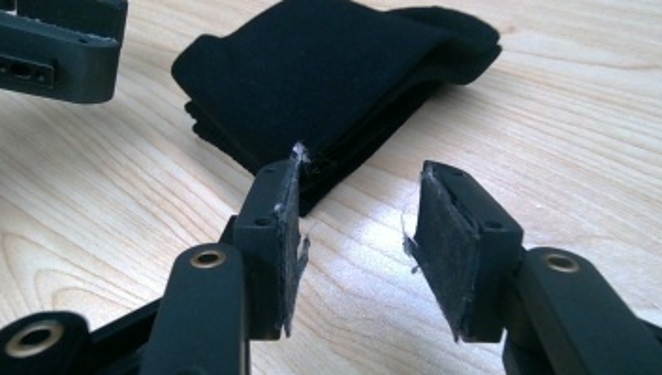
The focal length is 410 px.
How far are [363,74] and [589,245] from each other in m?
0.099

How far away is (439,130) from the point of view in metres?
0.179

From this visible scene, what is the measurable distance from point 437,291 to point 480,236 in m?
0.026

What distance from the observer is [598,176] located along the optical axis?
15.7cm

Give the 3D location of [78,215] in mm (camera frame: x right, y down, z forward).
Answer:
(-112, 12, 178)

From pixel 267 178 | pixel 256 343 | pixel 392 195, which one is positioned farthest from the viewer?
pixel 392 195

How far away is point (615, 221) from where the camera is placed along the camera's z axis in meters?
0.146

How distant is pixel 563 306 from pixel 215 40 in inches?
6.29

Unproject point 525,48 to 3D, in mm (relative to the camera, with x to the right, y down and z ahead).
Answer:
(96, -69, 201)

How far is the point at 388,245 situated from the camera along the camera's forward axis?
152 millimetres

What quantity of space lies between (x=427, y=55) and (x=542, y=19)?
108mm

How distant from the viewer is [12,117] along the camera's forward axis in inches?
8.75

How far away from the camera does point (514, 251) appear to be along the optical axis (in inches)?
2.92

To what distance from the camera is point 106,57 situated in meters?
0.139

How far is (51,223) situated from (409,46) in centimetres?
16.8

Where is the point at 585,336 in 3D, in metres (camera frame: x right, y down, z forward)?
(0.035, 0.020, 0.056)

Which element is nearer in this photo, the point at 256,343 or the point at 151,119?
the point at 256,343

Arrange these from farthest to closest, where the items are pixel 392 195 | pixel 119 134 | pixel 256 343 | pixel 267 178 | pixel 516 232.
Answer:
pixel 119 134
pixel 392 195
pixel 256 343
pixel 267 178
pixel 516 232

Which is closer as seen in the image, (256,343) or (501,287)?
(501,287)

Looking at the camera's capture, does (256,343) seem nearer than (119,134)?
Yes

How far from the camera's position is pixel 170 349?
53mm

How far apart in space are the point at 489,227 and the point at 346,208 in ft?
0.298

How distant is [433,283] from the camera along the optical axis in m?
0.098
